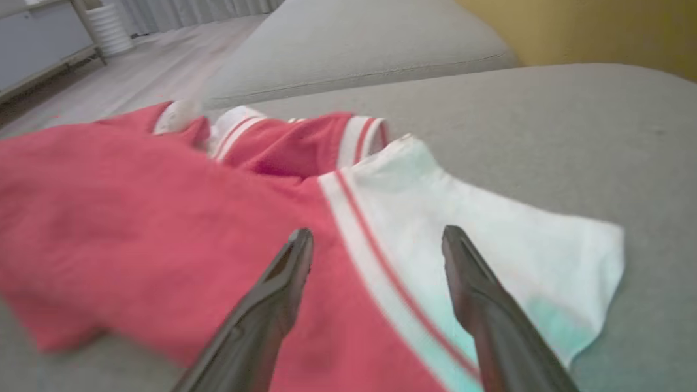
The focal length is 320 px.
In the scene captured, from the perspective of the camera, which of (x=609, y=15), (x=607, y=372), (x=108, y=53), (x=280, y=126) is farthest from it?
(x=108, y=53)

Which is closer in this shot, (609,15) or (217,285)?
(217,285)

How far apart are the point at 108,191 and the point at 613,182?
0.276m

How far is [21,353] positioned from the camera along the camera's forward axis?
0.155 meters

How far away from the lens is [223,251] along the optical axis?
0.151 meters

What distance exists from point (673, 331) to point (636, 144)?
14.1 cm

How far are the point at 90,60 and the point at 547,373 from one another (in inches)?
142.81

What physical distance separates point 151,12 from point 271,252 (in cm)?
412.3

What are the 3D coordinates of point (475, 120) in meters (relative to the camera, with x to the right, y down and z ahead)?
(0.101, -0.060, 0.251)

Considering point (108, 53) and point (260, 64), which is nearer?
point (260, 64)

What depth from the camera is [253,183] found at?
0.579 ft

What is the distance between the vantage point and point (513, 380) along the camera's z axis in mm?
58

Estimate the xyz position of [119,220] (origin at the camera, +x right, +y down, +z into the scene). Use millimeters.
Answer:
(-109, 12, 159)

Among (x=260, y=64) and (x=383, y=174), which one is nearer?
(x=383, y=174)

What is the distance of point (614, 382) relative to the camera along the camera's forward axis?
10.5 cm

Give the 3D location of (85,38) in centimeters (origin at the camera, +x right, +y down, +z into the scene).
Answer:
(-189.5, -113.8, 243.4)

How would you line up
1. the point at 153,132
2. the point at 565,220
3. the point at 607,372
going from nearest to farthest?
1. the point at 607,372
2. the point at 565,220
3. the point at 153,132

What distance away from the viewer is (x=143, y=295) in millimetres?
138

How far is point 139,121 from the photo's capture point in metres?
0.237

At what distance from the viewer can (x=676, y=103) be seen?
241 mm

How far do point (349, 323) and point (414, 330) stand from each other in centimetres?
2.5

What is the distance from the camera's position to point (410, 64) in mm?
509

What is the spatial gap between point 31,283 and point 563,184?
0.888ft
